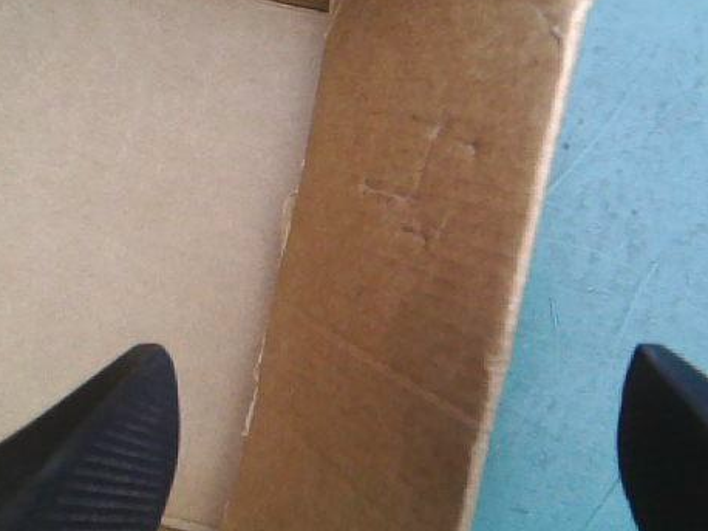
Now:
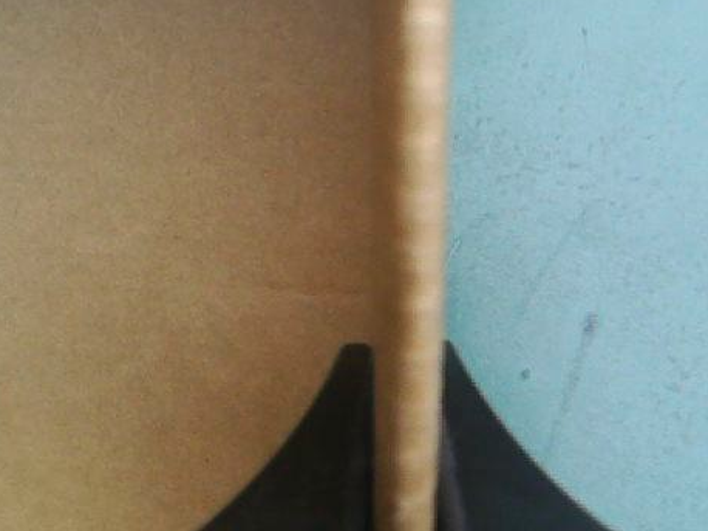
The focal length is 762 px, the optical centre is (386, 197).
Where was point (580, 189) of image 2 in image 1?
out of view
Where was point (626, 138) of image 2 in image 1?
out of view
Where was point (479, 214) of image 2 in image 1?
[692, 224]
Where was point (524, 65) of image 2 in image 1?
out of view
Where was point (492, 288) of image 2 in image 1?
[704, 336]
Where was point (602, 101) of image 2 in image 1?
out of view
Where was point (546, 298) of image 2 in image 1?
out of view
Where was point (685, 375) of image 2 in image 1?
out of view
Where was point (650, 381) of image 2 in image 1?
out of view
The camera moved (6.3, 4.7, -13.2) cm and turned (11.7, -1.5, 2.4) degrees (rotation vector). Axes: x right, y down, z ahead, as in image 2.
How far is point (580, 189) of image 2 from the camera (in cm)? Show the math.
In image 1: out of view, so can't triangulate
Depth ~ 37.5 cm
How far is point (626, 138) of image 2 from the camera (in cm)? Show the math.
In image 1: out of view, so can't triangulate
Depth ~ 37.8 cm
